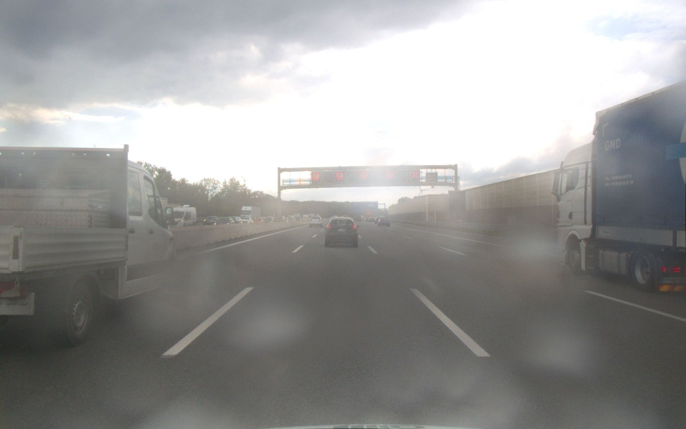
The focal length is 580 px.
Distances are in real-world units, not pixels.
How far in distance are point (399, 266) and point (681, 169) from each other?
885cm

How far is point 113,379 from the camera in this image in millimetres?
5449

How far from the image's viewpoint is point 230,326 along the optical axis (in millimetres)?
8116

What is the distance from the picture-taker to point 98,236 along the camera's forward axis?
23.3 ft

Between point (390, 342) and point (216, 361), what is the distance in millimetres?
2186

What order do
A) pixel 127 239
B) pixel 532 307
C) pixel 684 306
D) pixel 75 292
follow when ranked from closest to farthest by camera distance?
pixel 75 292 → pixel 127 239 → pixel 532 307 → pixel 684 306

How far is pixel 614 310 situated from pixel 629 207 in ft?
13.6

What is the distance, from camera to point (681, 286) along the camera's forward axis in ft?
36.2

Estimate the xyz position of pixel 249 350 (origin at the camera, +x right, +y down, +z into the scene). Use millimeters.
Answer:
(-1134, 1523, 6607)

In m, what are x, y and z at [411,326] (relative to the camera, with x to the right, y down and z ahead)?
(0.89, 1.55, 8.09)

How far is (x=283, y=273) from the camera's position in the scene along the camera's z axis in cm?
1557

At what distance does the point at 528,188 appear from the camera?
59886mm

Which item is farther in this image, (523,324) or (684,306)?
(684,306)

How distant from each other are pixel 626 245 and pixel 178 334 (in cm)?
1173

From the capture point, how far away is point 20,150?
6.28 m

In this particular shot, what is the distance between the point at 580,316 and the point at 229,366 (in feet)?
19.2

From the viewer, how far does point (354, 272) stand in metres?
15.8

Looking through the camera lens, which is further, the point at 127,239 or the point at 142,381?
the point at 127,239

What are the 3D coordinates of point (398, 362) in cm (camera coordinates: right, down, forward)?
(54, 154, 614)

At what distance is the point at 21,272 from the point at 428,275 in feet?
37.8

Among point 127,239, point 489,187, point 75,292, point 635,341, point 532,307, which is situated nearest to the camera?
point 75,292

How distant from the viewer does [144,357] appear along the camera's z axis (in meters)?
6.23
